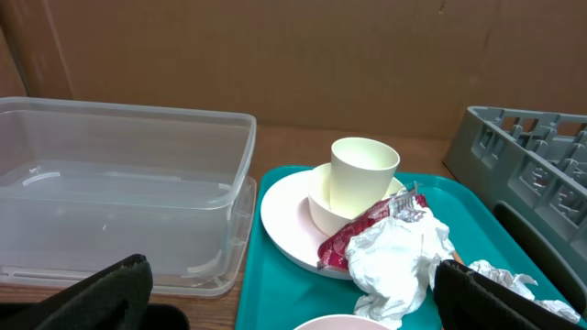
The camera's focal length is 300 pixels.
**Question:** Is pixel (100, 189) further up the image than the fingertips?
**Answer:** Yep.

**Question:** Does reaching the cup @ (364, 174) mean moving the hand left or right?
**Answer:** Right, as far as I can tell.

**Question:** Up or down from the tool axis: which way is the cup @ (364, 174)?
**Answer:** It's down.

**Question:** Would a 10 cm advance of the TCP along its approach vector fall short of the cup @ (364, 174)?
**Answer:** Yep

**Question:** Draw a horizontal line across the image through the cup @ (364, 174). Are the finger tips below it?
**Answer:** Yep.

